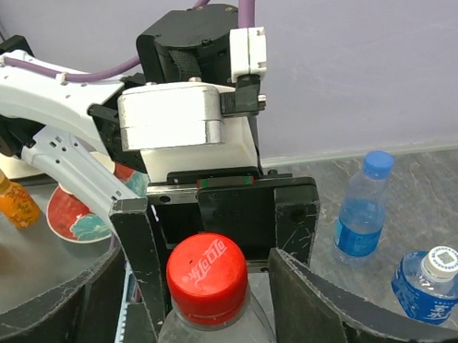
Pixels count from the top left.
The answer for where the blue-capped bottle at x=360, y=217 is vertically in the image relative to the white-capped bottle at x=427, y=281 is up.
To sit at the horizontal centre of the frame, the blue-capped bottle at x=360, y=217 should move left.
